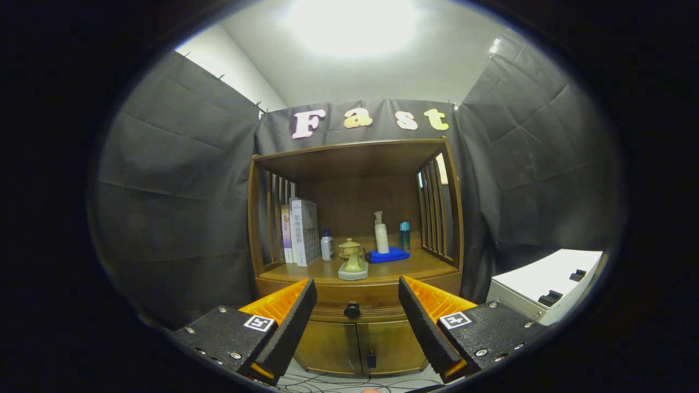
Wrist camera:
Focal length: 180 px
Does the slim teal bottle @ (404, 236) lie beyond 41in of the camera?
[A] No
[B] Yes
A
How far back from point (254, 179) is the white pump bottle @ (381, 233) along the optical axis?
[A] 8.2in
[B] 3.7in
A
how far away is the drawer @ (352, 312) from the white pump bottle @ (381, 233)
[A] 65.3in
[B] 30.4in
[C] 14.2in
[D] 140.4in
C
Could you tell me how far apart the dark cap @ (326, 233) and the slim teal bottle @ (404, 236) really are?
[A] 8.0in
[B] 5.7in
[C] 11.2in
[D] 15.8in
C
how about the folded blue cloth @ (387, 255), is it farther than 9in from the camera
[A] No
[B] Yes
B
Between the dark cap @ (326, 233) and the drawer @ (352, 312), what's closest to the camera?
[A] the dark cap
[B] the drawer
B
